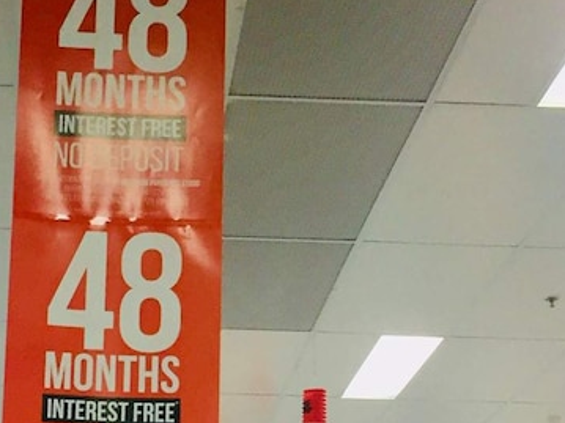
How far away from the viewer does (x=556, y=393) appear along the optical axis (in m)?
6.84

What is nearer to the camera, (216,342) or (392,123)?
(216,342)

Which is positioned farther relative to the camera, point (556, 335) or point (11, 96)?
point (556, 335)

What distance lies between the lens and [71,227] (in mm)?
2758

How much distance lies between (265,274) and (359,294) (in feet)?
1.79

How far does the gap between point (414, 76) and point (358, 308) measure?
209 cm

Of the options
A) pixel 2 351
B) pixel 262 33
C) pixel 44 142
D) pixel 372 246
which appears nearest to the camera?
pixel 44 142

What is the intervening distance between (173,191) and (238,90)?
0.97 m

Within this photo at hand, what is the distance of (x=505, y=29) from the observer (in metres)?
3.53

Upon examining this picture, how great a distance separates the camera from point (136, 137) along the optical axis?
9.10 ft

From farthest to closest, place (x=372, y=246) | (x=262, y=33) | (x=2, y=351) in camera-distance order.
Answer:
1. (x=2, y=351)
2. (x=372, y=246)
3. (x=262, y=33)

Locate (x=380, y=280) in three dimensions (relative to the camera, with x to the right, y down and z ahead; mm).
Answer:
(465, 336, 5268)

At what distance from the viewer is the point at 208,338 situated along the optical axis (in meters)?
2.80

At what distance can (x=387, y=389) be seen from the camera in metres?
6.70

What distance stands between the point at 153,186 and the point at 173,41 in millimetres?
380

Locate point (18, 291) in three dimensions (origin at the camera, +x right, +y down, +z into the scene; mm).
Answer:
(-679, 205, 2699)

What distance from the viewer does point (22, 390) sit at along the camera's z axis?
2.64 metres

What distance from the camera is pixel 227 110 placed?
380cm

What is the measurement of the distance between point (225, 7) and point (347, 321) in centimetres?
298

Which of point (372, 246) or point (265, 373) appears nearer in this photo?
point (372, 246)

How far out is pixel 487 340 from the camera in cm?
600

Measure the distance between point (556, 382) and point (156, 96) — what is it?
453cm

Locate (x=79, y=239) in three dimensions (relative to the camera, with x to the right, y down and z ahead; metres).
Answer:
(-0.53, 0.07, 2.76)
